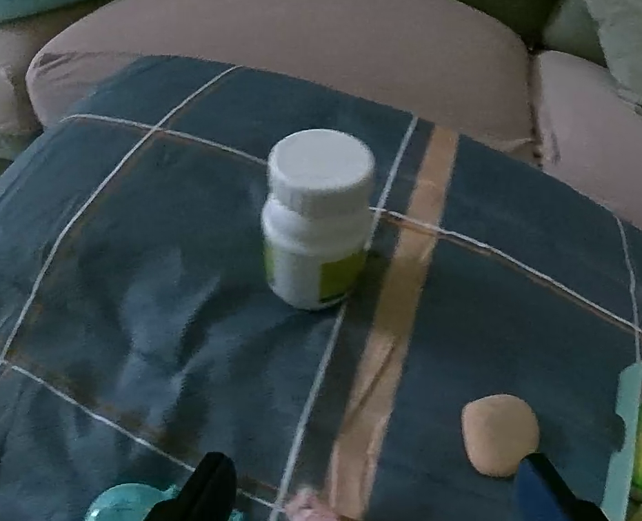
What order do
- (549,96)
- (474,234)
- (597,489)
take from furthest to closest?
(549,96), (474,234), (597,489)

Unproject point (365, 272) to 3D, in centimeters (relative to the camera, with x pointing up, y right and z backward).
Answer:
(-0.8, 2.9, -27.7)

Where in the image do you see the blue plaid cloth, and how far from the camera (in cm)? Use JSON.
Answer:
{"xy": [98, 287], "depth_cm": 24.5}

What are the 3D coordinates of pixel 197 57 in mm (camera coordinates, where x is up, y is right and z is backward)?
(249, -151, -455)

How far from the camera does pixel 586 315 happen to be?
10.89 inches

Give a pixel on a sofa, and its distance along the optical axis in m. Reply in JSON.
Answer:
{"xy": [305, 25], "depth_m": 0.506}

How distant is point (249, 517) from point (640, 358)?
309mm

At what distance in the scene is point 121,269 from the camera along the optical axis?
253mm

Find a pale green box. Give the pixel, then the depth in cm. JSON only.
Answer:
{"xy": [629, 416], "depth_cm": 21.0}

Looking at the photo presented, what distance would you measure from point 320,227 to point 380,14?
1.694ft

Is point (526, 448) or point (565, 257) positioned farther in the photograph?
point (565, 257)

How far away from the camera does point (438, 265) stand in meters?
0.285

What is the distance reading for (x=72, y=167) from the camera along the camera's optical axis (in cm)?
29.6

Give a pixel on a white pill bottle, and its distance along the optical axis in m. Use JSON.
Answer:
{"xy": [315, 218], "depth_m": 0.201}

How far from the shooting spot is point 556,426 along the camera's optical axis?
224 mm

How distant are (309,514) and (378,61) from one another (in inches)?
18.80

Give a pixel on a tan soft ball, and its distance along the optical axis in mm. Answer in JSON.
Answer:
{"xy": [499, 435], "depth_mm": 205}

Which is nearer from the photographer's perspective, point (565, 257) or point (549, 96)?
point (565, 257)

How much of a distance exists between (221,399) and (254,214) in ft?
0.424

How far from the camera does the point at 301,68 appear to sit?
445 millimetres

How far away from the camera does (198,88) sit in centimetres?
38.0

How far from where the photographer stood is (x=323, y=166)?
0.196m
